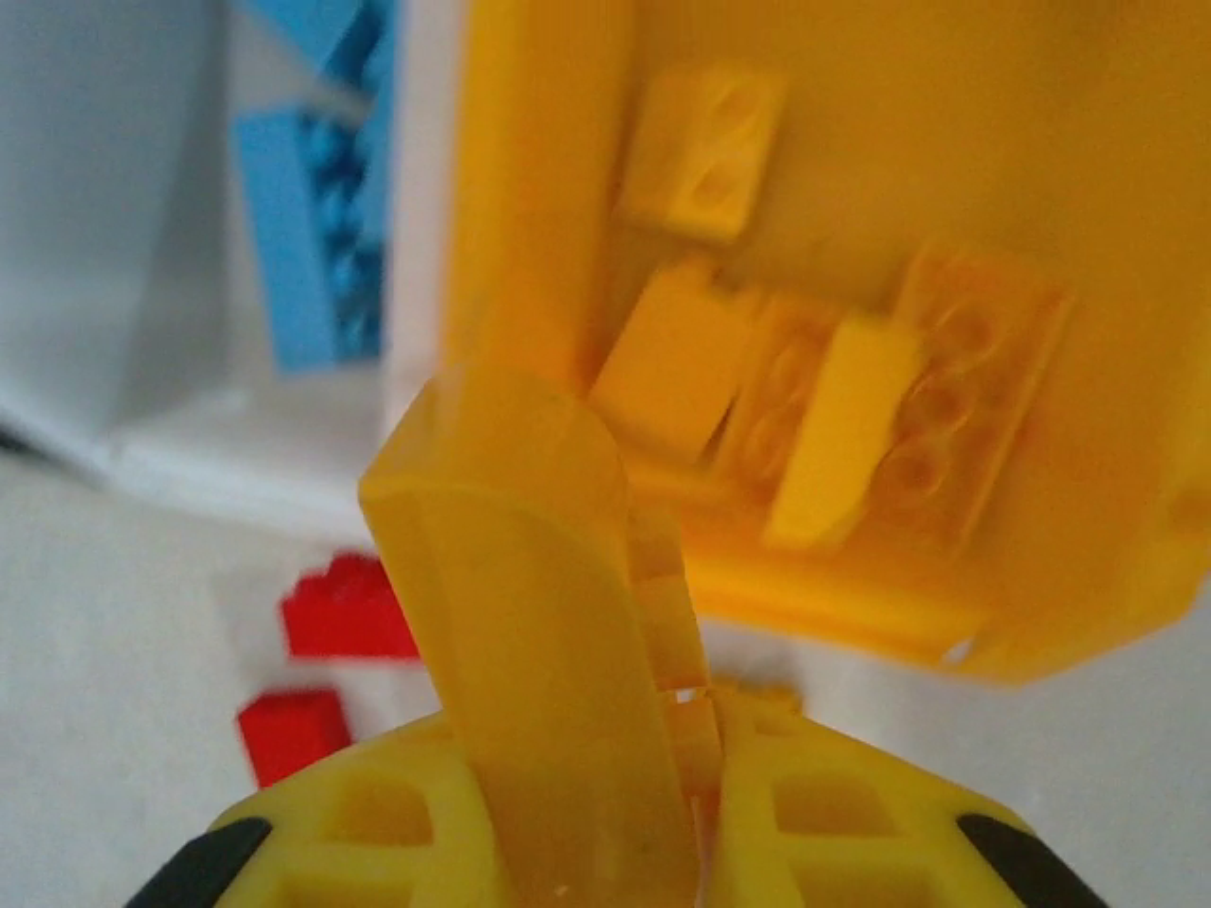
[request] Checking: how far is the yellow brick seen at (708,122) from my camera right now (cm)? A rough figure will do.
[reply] 16
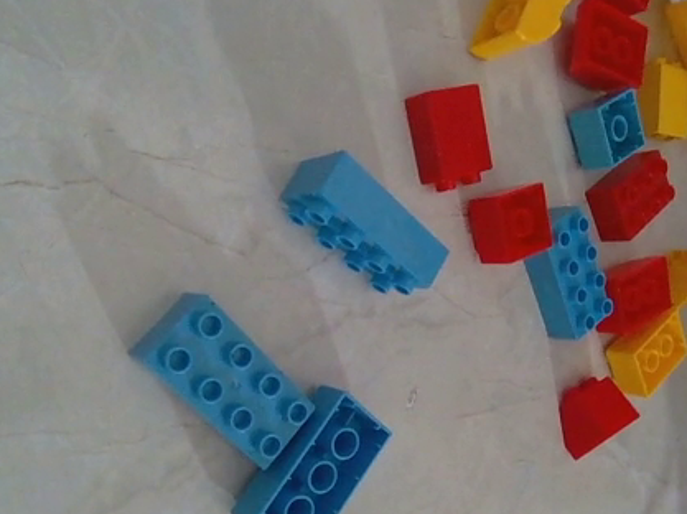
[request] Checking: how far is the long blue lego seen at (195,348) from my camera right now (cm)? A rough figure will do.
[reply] 22
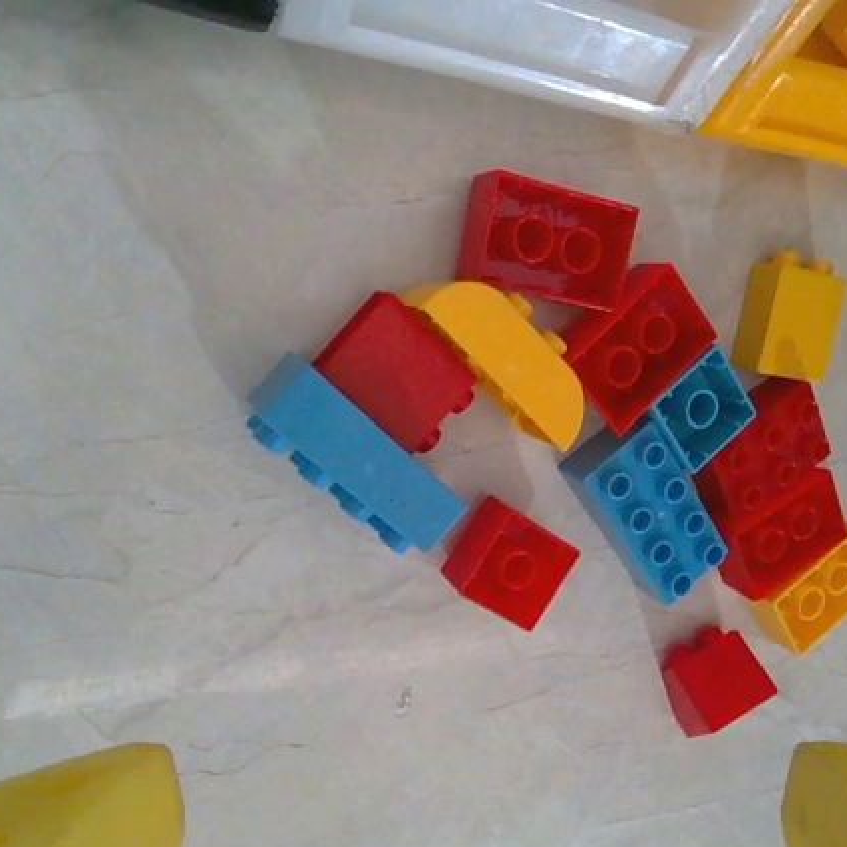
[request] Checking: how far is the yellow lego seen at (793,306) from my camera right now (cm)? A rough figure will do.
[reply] 28
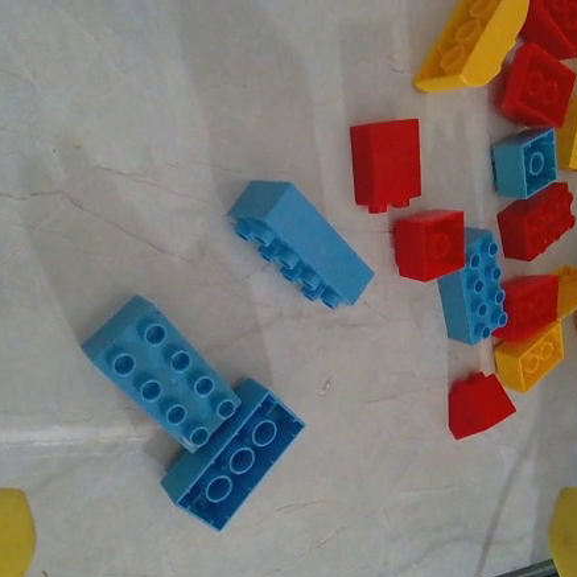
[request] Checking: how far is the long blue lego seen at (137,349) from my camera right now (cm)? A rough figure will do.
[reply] 20
